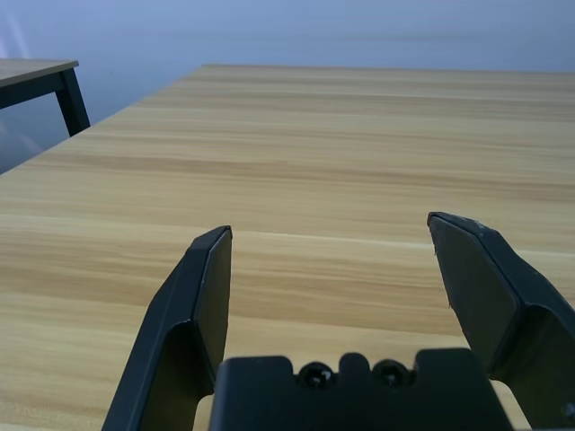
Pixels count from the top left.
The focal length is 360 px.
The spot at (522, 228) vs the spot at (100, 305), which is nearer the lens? the spot at (100, 305)
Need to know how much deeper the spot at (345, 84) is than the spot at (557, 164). 30.2 centimeters
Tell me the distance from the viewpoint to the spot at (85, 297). 23.6 centimeters
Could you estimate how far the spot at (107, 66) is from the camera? 93.7 centimeters
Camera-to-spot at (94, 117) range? 102.1 centimeters
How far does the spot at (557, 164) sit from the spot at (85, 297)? 50.3 centimeters
